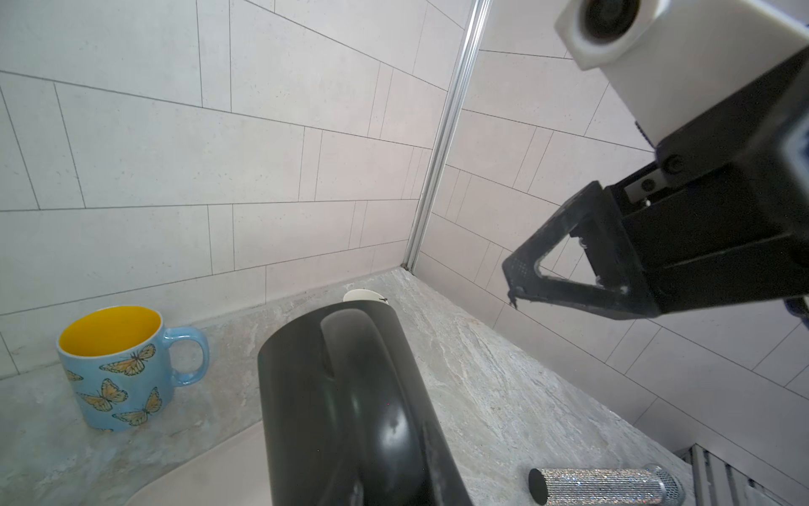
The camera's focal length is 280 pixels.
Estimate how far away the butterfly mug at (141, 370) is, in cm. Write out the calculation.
Actual size ≈ 13.0 cm
Edges: (115, 307), (158, 411)
Size in pixels = sqrt((158 - 115)^2 + (411 - 307)^2) = 113 px
Distance = focal length * actual size / size in pixels = 280 * 13.0 / 113 = 32.2 cm
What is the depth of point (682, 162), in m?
0.12
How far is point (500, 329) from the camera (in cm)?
76.8
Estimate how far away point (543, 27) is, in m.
0.60
